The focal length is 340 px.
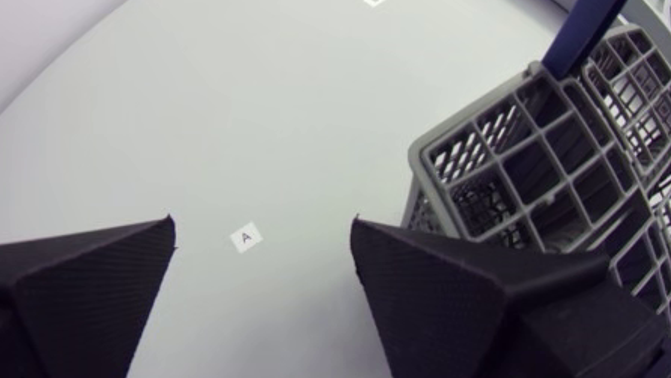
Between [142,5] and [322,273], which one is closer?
[322,273]

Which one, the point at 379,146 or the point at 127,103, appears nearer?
the point at 379,146

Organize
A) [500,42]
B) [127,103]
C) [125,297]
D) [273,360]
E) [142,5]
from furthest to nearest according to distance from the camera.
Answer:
[142,5] > [127,103] > [500,42] > [273,360] > [125,297]

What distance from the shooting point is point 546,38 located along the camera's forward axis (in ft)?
0.802

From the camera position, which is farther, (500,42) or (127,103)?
(127,103)

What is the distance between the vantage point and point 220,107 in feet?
0.844

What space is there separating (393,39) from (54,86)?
1.308 feet

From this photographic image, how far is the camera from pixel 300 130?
0.793 feet

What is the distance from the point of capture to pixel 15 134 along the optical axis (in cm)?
28.7

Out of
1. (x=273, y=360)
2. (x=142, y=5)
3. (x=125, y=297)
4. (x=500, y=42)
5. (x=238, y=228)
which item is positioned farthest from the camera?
(x=142, y=5)

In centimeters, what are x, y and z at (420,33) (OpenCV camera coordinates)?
(7.6, -12.5, 25.9)

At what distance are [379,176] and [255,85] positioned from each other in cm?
12.6

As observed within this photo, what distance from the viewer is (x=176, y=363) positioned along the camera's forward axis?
7.58 inches

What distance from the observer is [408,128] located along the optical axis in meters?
0.233

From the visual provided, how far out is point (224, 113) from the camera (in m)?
0.255

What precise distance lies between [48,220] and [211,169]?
0.183 meters

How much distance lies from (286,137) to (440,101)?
11.6 centimetres

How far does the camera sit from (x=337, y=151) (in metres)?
0.233

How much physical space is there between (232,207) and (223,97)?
96 millimetres

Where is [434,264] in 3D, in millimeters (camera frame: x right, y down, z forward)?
(22, 17, 74)

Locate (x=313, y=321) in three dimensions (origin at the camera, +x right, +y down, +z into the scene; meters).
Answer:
(-0.010, 0.081, 0.197)

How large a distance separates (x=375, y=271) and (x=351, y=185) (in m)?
0.122

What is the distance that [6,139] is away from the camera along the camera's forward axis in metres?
0.288
